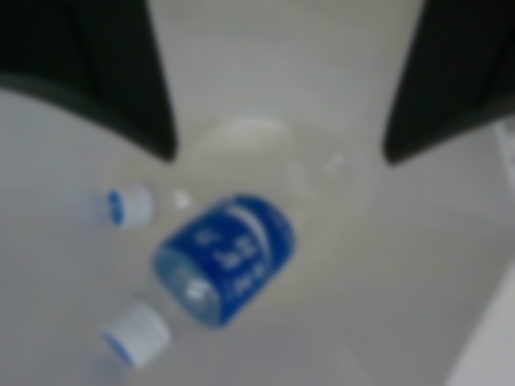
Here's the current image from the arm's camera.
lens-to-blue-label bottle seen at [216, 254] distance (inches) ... 8
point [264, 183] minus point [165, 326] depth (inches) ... 7
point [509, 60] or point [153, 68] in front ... point [509, 60]
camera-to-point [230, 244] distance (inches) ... 9
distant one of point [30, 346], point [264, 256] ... point [264, 256]
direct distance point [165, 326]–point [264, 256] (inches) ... 3
